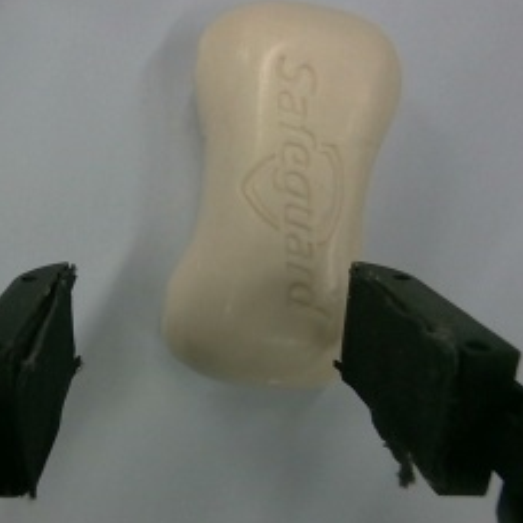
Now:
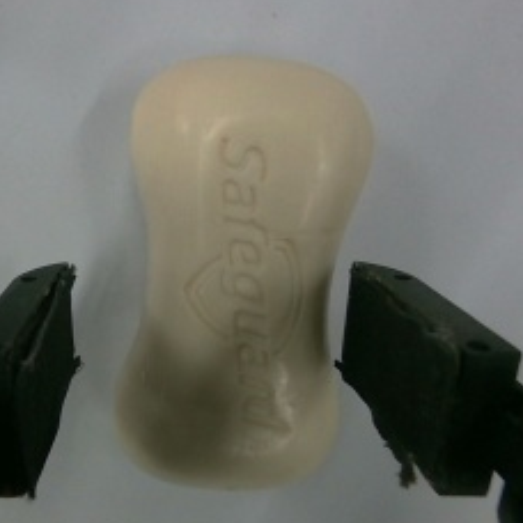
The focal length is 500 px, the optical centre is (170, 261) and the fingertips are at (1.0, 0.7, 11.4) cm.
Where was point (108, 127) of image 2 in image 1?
[169, 69]
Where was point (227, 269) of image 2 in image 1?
[280, 167]
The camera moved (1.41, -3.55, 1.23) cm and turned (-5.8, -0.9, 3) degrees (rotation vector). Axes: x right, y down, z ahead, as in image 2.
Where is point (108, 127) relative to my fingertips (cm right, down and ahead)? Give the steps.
Match in image 1: (169, 69)
Lens distortion: small
With the camera's turn undone = (169, 69) rotated by (5.8, 0.9, -3) degrees = (165, 9)
Shift in y = 9 - 127 = -118 px
Pixels from centre = 9 - 261 = -252 px
Depth = (focal length × move down - pixels from centre × move ahead) / shift = (500 × (-3.55) - (-252) × 1.23) / (-118) = (-1775 - (-309.96)) / (-118) = -1465.04 / (-118) = 12.4 cm
Right of the camera = (x - centre x) × depth / focal length = (108 - 170) × 12.4 / 500 = -1.5 cm
Down from the camera = (y - centre y) × depth / focal length = (127 - 261) × 12.4 / 500 = -3.3 cm
Offset = (right, down, depth) - fingertips = (-1.5, -3.3, 12.4) - (1.0, 0.7, 11.4) = (-2.5, -4.0, 1.0) cm
Between the fingers? no
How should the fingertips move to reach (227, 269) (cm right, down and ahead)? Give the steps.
Match in image 1: (280, 167)
Lens distortion: small
With the camera's turn undone = (280, 167) rotated by (5.8, 0.9, -3) degrees = (285, 107)
Shift in y = 107 - 269 = -162 px
Pixels from centre = 107 - 261 = -154 px
Depth = (focal length × move down - pixels from centre × move ahead) / shift = (500 × (-3.55) - (-154) × 1.23) / (-162) = (-1775 - (-189.42)) / (-162) = -1585.58 / (-162) = 9.8 cm
Right of the camera = (x - centre x) × depth / focal length = (227 - 170) × 9.8 / 500 = 1.1 cm
Down from the camera = (y - centre y) × depth / focal length = (269 - 261) × 9.8 / 500 = 0.2 cm
Offset = (right, down, depth) - fingertips = (1.1, 0.2, 9.8) - (1.0, 0.7, 11.4) = (0.1, -0.5, -1.6) cm
Between the fingers? maybe
